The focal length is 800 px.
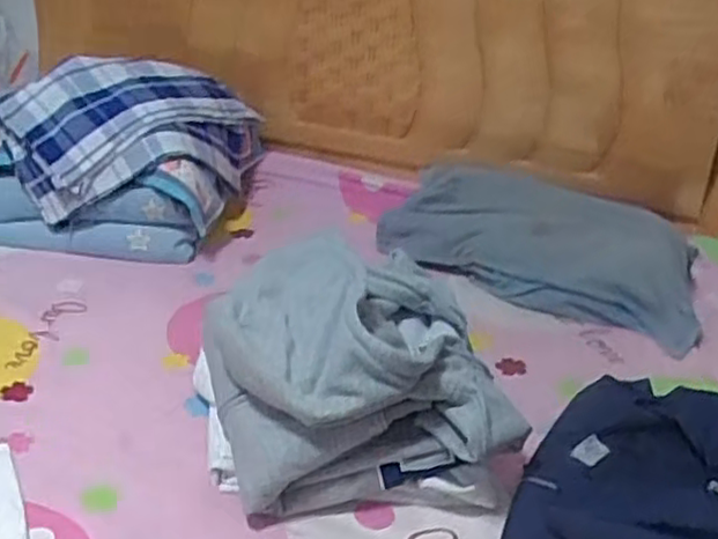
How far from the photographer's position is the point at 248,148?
1723mm

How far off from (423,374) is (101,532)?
410mm

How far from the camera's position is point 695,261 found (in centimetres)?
147.5

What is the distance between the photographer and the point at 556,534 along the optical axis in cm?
87.9

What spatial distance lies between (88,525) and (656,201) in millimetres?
1141

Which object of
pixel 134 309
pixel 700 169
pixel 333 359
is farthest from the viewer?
pixel 700 169

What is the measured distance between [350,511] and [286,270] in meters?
0.322

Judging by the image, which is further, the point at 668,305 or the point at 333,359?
the point at 668,305

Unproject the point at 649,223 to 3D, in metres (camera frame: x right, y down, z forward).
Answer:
(0.535, -0.084, 1.496)

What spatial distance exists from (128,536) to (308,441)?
0.229 meters

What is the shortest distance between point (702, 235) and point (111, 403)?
1093 millimetres

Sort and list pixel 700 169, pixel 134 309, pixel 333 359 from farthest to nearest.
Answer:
1. pixel 700 169
2. pixel 134 309
3. pixel 333 359

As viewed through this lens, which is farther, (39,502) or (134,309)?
(134,309)

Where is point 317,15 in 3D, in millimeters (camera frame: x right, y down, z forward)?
(-86, -520, 1630)

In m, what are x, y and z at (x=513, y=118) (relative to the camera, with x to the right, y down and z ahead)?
(0.300, -0.293, 1.560)

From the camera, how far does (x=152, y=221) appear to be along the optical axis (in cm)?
146.3

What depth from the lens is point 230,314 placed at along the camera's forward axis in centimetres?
99.4

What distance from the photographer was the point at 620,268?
144.8 centimetres

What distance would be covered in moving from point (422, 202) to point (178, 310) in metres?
0.522

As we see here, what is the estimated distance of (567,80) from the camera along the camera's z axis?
59.96 inches

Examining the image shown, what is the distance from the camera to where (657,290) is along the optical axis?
56.50 inches

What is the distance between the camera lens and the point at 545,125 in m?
1.548
